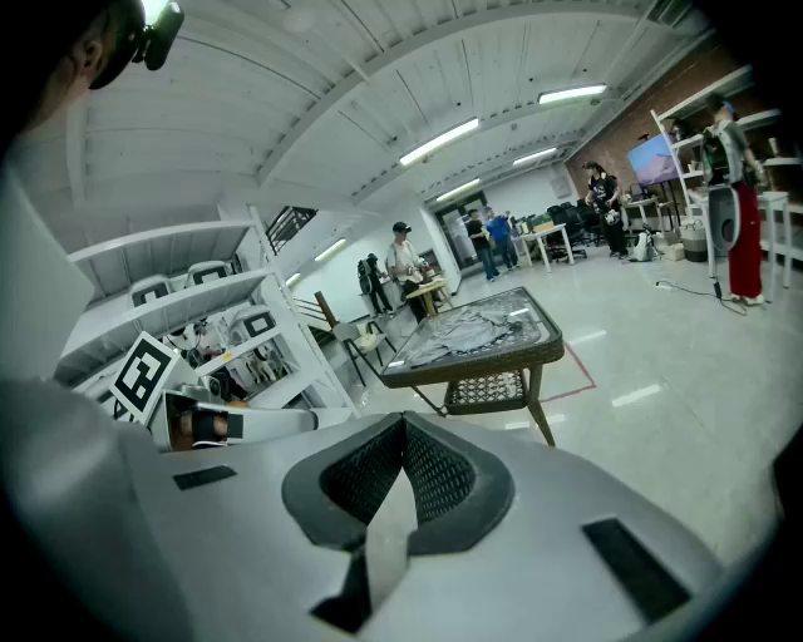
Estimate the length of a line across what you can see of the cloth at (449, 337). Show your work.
Real size ~ 38.7 cm
Edges: (408, 357), (505, 312)
Size in pixels = sqrt((505 - 408)**2 + (357 - 312)**2) = 107 px
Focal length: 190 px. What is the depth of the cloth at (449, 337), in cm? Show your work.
Distance from the camera = focal length * real size / size in pixels = 190 * 38.7 / 107 = 68.7 cm
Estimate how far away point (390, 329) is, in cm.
350.3
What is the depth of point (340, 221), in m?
4.345
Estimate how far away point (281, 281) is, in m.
1.272
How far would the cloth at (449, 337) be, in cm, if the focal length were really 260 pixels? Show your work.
Distance from the camera = focal length * real size / size in pixels = 260 * 38.7 / 107 = 94.0 cm
